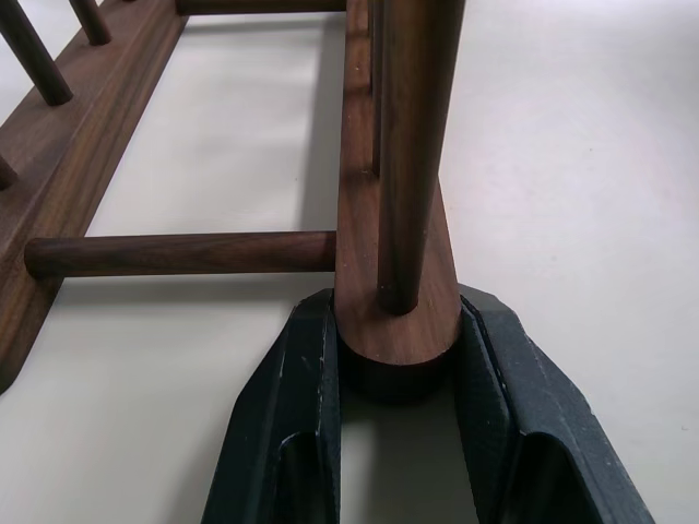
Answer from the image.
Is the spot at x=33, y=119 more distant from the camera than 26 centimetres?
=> No.
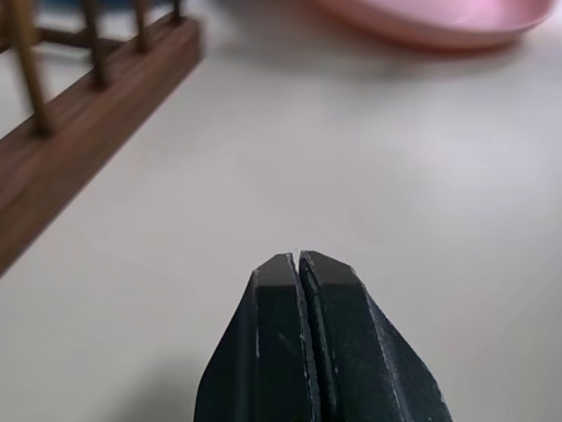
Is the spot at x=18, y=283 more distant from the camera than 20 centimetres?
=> No.
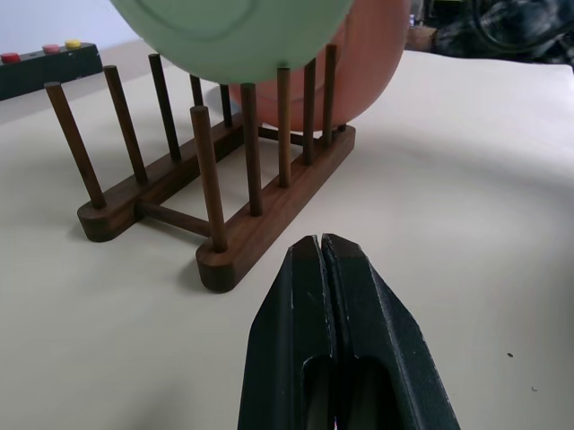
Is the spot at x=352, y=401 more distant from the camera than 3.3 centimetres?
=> Yes.
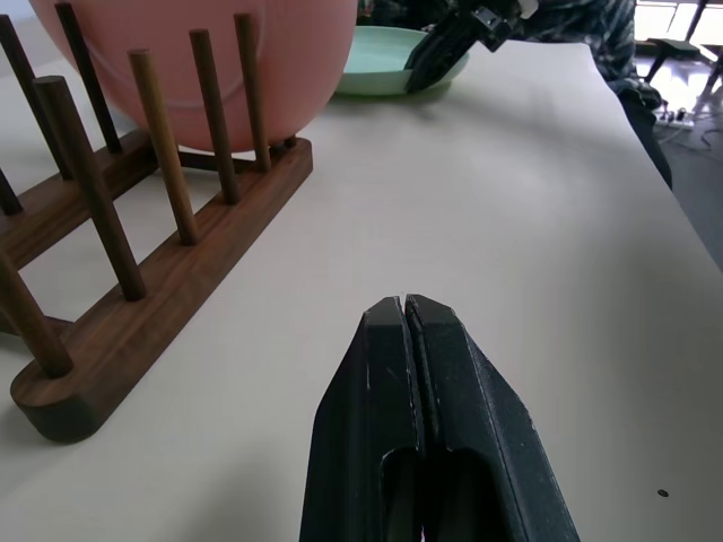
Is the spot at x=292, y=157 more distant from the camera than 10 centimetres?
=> Yes.
